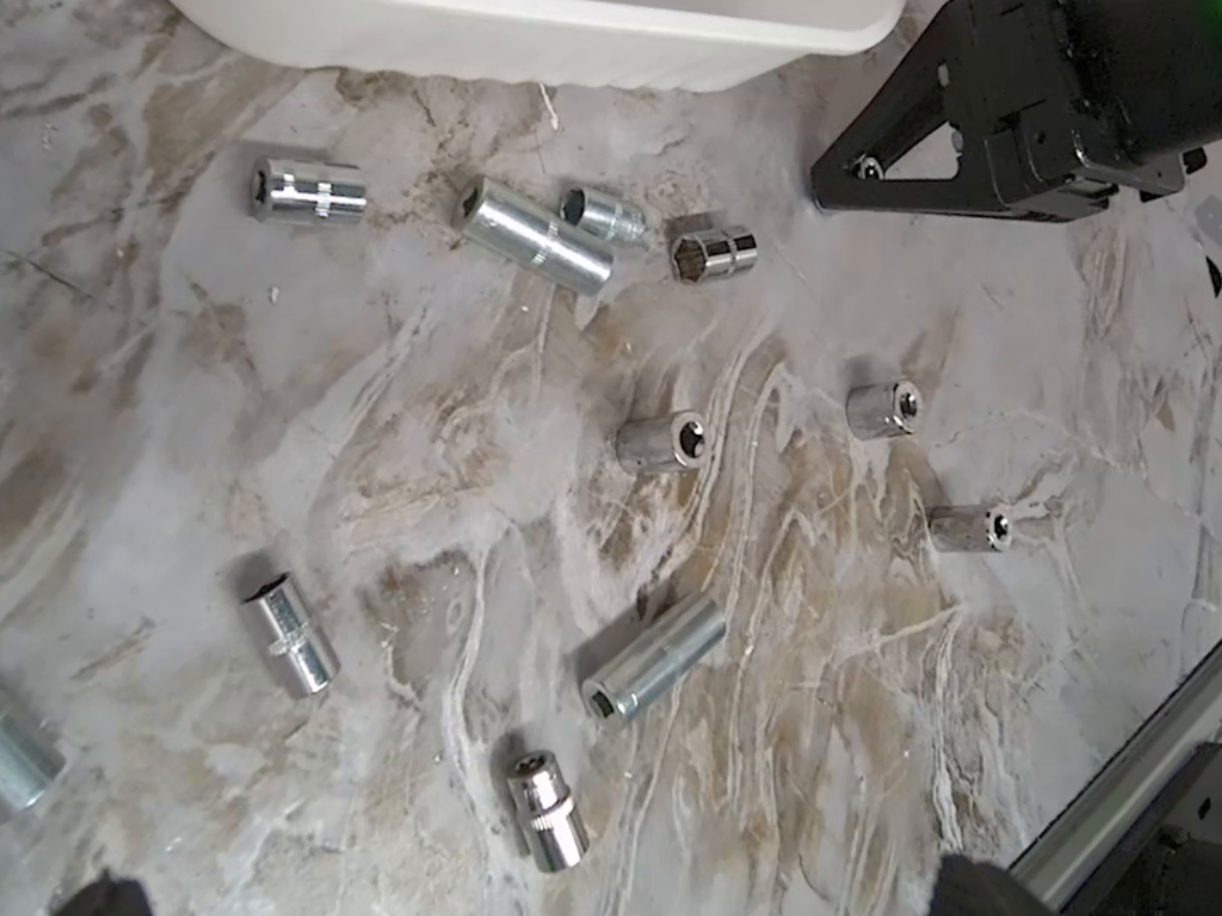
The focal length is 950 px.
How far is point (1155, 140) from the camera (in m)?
0.275
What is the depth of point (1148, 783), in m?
0.448
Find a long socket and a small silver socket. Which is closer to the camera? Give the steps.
Long socket: at (688, 633), depth ≈ 28.1 cm
Small silver socket: at (884, 410), depth ≈ 35.1 cm
Compare the depths: 28.1 < 35.1
Answer: long socket
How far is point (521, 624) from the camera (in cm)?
26.6
